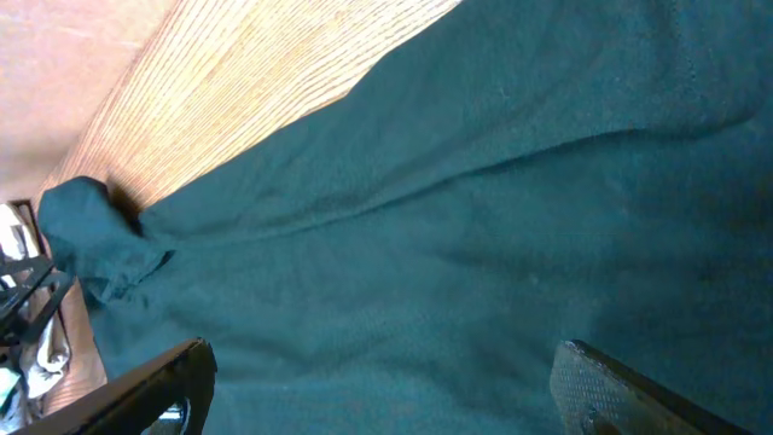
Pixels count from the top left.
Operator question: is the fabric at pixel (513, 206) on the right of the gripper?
Yes.
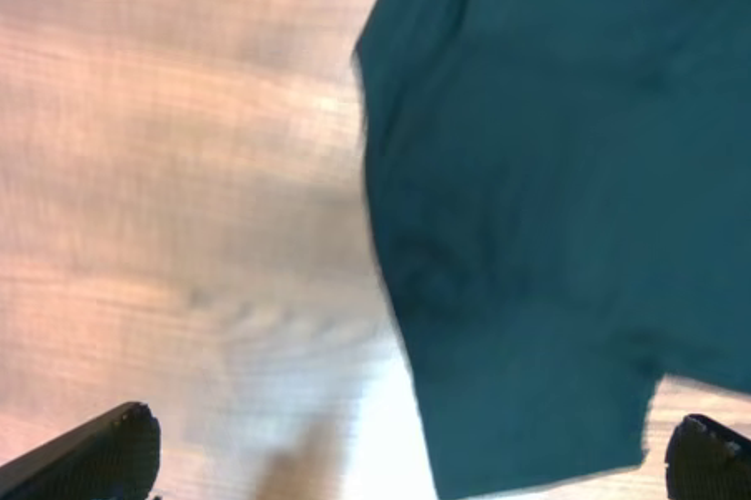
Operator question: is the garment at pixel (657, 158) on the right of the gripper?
Yes.
